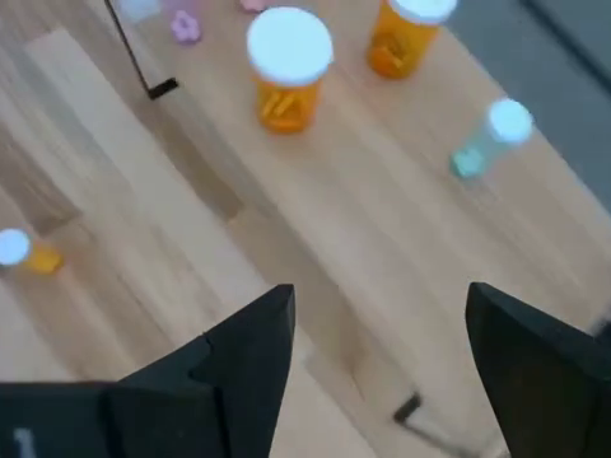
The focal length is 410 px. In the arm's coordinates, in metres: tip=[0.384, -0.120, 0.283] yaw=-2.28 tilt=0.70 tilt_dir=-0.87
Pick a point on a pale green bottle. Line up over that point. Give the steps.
Pale green bottle: pixel (490, 138)
Going straight down, the gripper lands at: (312, 350)
Gap right in the picture ≈ 0.089 m
Gap up in the picture ≈ 0.112 m
Picture right, in the arm's axes = (cos(yaw), sin(yaw)) = (cos(-2.28), sin(-2.28)) = (-0.651, -0.759)
Picture up, in the arm's axes = (-sin(yaw), cos(yaw)) = (0.759, -0.651)
Move = gap right × picture right + gap up × picture up = 0.089 × (-0.651, -0.759) + 0.112 × (0.759, -0.651) = (0.027, -0.140) m
Target = tip + move = (0.384, -0.120) + (0.027, -0.140) = (0.411, -0.260) m
Length of the move = √(0.027² + (-0.140)²) = 0.143 m
Lined up before the move (within 0.02 m)? 0.143 ≥ 0.02, so no
